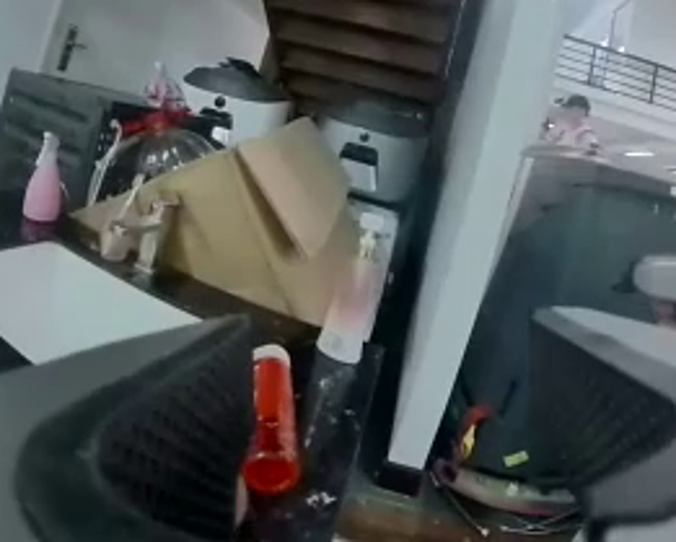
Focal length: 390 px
Along the camera's viewing axis, pixel column 249, row 268 is 81.6cm out.
For pixel column 198, row 22 versus pixel column 182, row 117, the deeper object is pixel column 198, row 22.
Measured in 3D, the distance from pixel column 249, row 268 to pixel column 532, row 465 is 90.9cm.
Of pixel column 371, row 250 and pixel column 532, row 465, the lower depth value goes to pixel column 371, row 250.
The distance between the camera and pixel column 389, row 366 comes out to 165.4cm.
